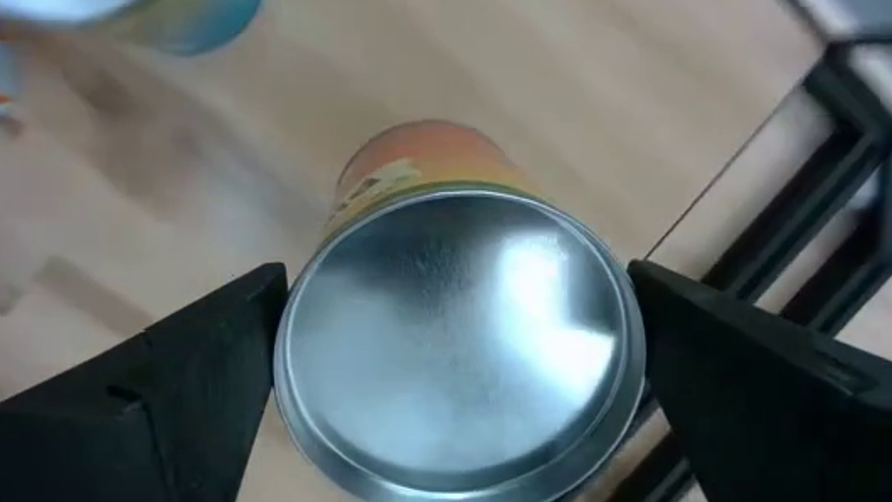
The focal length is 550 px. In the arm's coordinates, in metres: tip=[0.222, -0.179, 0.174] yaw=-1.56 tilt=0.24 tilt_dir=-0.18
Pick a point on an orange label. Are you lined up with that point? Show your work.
Orange label: at (431, 152)
Going straight down, the gripper lands at: (471, 297)
Error right in the picture ≈ -0.007 m
Error up in the picture ≈ 0.028 m
Picture right, in the arm's axes = (cos(yaw), sin(yaw)) = (cos(-1.56), sin(-1.56)) = (0.011, -1.000)
Picture up, in the arm's axes = (-sin(yaw), cos(yaw)) = (1.000, 0.011)
Move = error right * picture right + error up * picture up = -0.007 * (0.011, -1.000) + 0.028 * (1.000, 0.011) = (0.028, 0.007) m
Goal = tip + move = (0.222, -0.179) + (0.028, 0.007) = (0.250, -0.172) m
Distance to move = sqrt(0.028^2 + 0.007^2) = 0.029 m
Lined up (within 0.02 m)? 0.029 >= 0.02, so no
